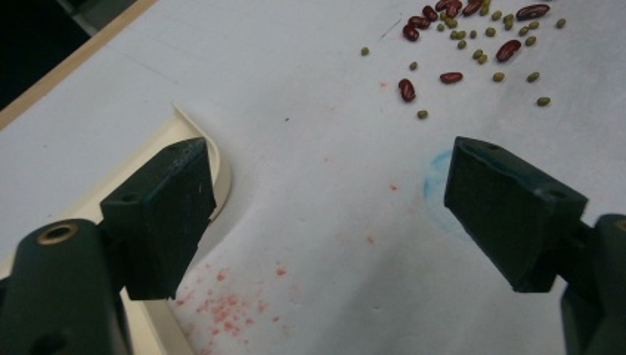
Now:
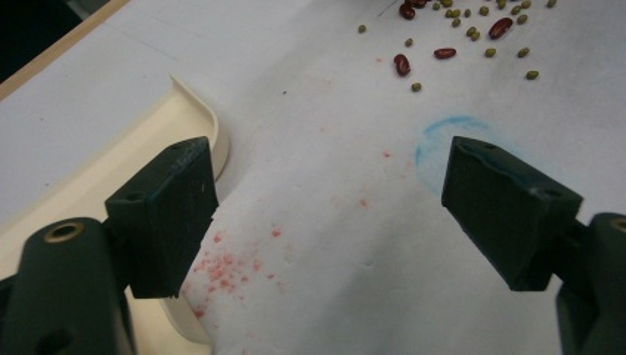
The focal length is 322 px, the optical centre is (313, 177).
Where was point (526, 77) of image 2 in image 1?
[537, 104]
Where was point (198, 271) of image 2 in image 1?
[201, 311]
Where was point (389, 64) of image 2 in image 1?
[393, 89]
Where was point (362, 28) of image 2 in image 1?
[365, 51]
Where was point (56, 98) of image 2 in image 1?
[60, 124]
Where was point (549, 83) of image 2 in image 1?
[562, 110]
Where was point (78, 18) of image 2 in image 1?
[85, 33]
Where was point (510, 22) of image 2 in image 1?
[518, 45]
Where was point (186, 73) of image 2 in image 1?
[188, 98]
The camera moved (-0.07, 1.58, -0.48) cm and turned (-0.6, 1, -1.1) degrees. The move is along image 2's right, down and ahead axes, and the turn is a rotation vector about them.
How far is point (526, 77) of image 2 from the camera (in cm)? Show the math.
Match in image 1: (537, 104)
Lens distortion: small
Without the rotation = (537, 104) rotated by (0.6, -1, 1.1) degrees = (531, 106)
Parallax in y = 106 - 77 = 29 px
Pixels from centre = 106 - 177 = -71 px
Depth = (focal length × move down - pixels from centre × move ahead) / parallax = (322 × 1.58 - (-71) × (-0.48)) / 29 = (508.76 - 34.08) / 29 = 474.68 / 29 = 16.4 cm
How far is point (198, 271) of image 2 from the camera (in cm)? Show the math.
Match in image 1: (201, 311)
Lens distortion: small
Without the rotation = (201, 311) rotated by (0.6, -1, 1.1) degrees = (193, 306)
Parallax in y = 306 - 271 = 35 px
Pixels from centre = 306 - 177 = 129 px
Depth = (focal length × move down - pixels from centre × move ahead) / parallax = (322 × 1.58 - 129 × (-0.48)) / 35 = (508.76 - (-61.92)) / 35 = 570.68 / 35 = 16.3 cm
